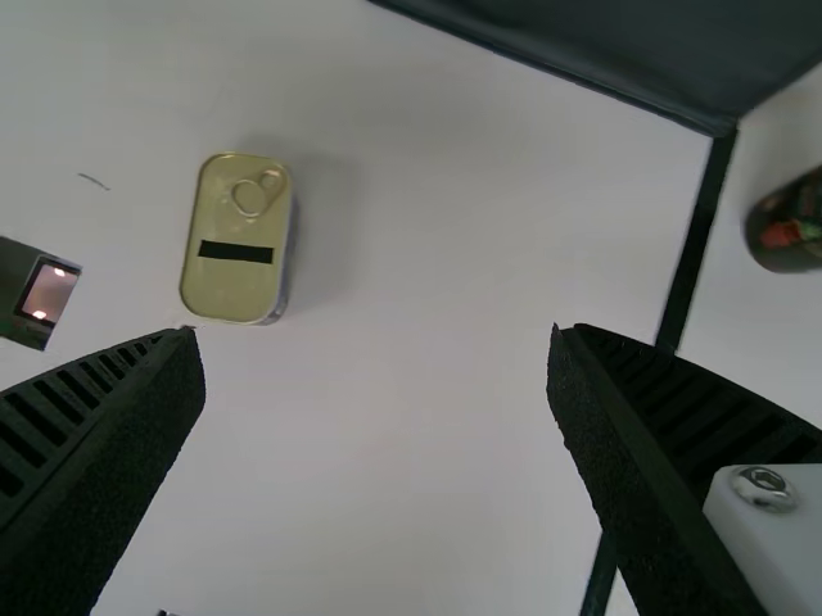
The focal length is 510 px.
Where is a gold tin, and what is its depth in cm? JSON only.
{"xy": [235, 281], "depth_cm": 29.5}
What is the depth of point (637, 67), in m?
0.352
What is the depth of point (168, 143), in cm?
34.6
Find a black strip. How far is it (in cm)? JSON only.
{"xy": [224, 250], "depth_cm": 29.7}
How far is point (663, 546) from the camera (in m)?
0.065
